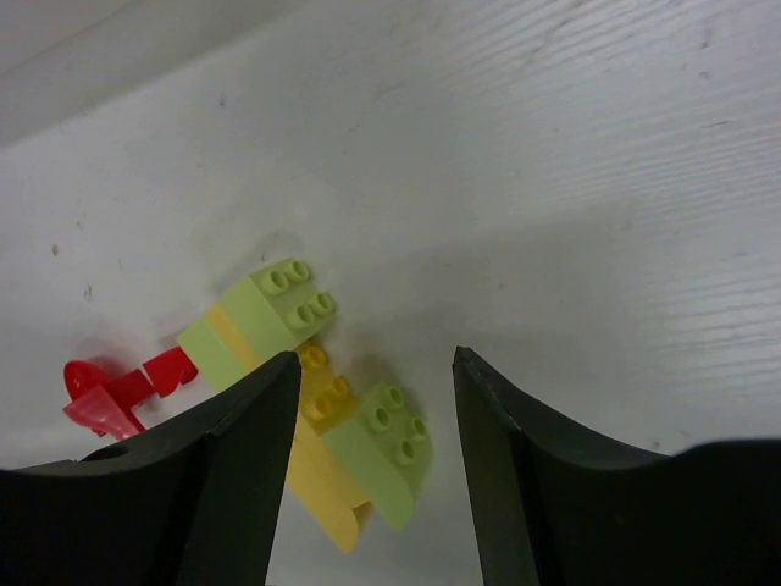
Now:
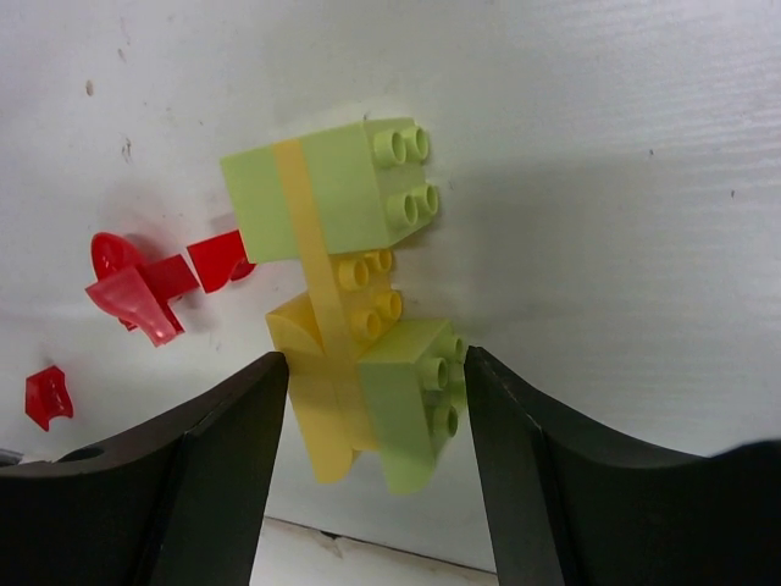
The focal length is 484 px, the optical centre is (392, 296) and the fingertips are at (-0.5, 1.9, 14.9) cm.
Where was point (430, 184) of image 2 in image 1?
[319, 292]
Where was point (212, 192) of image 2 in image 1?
[159, 317]
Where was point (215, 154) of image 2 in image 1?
[158, 289]
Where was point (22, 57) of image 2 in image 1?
out of view
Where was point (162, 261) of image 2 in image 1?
[124, 376]
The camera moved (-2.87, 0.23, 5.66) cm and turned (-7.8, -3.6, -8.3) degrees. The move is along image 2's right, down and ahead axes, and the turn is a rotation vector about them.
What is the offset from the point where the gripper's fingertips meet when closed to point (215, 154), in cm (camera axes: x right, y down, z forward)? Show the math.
In image 1: (158, 289)
Lens distortion: small
Corrected for the turn = (158, 289) rotated by (7.8, 3.6, 8.3) degrees = (199, 193)
Shift in y = 193 - 154 = 39 px
Pixels from centre = 193 - 296 = -103 px
Depth = (focal length · move down - pixels from centre · move ahead) / shift = (484 · 0.23 - (-103) · 5.66) / 39 = (111.32 - (-582.98)) / 39 = 694.3 / 39 = 17.8 cm
Right of the camera = (x - centre x) · depth / focal length = (215 - 392) · 17.8 / 484 = -6.5 cm
Down from the camera = (y - centre y) · depth / focal length = (154 - 296) · 17.8 / 484 = -5.2 cm
From the fingertips = (right, down, depth) - fingertips = (-6.5, -5.2, 17.8) - (-0.5, 1.9, 14.9) = (-6.0, -7.1, 2.9) cm
Between the fingers? no
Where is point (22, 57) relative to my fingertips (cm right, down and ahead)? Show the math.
In image 1: out of view, so can't triangulate
Estimated depth ≈ 19.8 cm
Right of the camera ≈ -15.4 cm
Down from the camera ≈ -9.9 cm
From the fingertips = (right, down, depth) - fingertips = (-15.4, -9.9, 19.8) - (-0.5, 1.9, 14.9) = (-14.9, -11.8, 4.9) cm
Between the fingers? no
